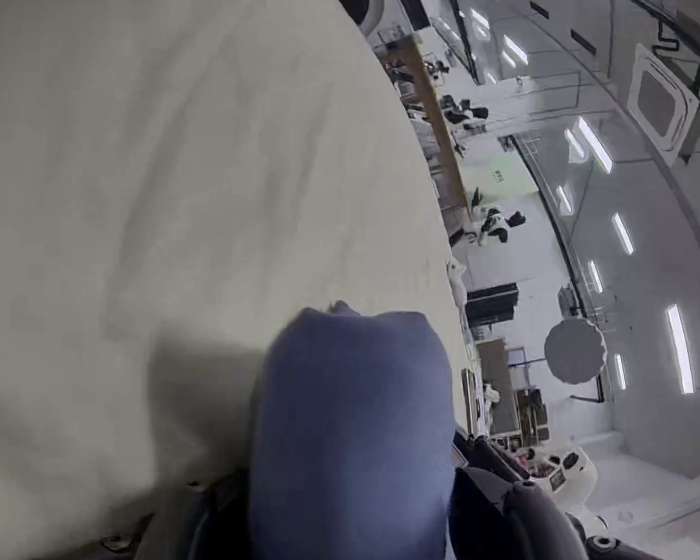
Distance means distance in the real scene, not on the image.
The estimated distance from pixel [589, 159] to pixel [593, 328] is 6.5 m.
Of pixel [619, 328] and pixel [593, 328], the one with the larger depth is pixel [619, 328].
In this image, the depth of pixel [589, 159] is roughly 6.5 m.
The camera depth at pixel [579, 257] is 8.0 m.
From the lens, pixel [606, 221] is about 6.6 m away.
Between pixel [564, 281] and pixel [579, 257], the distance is 1.0 m.
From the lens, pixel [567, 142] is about 7.3 m away.
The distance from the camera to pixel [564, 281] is 8.0 m.
